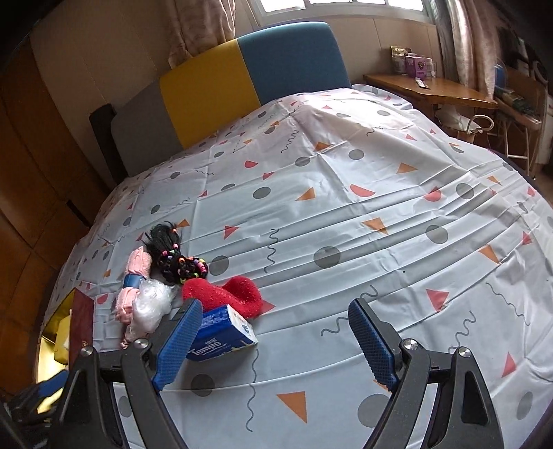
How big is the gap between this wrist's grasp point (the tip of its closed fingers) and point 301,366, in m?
0.09

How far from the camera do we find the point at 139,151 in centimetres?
79.9

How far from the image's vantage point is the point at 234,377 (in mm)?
174

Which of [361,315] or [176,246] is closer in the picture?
[361,315]

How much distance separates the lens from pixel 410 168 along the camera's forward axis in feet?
0.89

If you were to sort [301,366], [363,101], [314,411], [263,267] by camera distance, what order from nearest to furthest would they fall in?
[314,411]
[301,366]
[263,267]
[363,101]

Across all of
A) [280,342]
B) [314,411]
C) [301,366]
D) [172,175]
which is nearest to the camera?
[314,411]

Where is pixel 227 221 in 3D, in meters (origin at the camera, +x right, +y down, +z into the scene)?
(-0.073, -0.031, 0.325)

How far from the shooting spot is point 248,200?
1.126 feet

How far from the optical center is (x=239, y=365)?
0.18 m

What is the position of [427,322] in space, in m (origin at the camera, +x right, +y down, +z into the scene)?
(0.142, 0.076, 0.151)

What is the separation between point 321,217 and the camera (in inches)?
10.67

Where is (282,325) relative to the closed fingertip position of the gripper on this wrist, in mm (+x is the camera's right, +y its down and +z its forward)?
(6, 46, 70)

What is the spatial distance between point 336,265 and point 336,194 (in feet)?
0.38

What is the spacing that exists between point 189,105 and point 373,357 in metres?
0.95

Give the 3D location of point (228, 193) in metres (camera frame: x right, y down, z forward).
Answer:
(-0.086, -0.088, 0.379)

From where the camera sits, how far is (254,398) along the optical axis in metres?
0.16

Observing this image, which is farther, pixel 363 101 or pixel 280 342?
pixel 363 101

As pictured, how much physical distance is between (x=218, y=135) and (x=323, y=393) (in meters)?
0.81

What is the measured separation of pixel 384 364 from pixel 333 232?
0.20 metres

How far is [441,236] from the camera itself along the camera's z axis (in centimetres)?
19.6

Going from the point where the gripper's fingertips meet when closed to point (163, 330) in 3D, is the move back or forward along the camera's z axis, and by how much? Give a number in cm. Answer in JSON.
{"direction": "back", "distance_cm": 5.0}

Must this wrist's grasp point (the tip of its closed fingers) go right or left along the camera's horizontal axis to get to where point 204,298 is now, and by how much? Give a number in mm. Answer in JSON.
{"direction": "left", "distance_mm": 70}

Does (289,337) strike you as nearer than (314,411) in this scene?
No

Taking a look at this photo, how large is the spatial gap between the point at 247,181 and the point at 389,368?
37.4 cm

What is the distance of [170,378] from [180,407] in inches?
6.45

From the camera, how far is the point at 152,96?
658 millimetres
